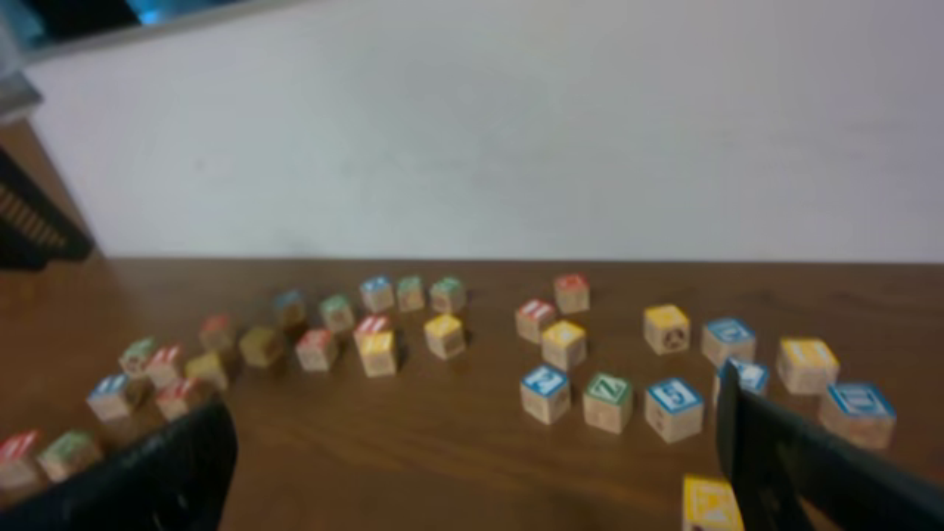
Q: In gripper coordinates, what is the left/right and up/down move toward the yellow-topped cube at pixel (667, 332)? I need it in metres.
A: 0.181 m to the right, then 0.168 m down
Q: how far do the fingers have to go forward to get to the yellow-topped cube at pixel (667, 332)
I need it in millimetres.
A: around 301 mm
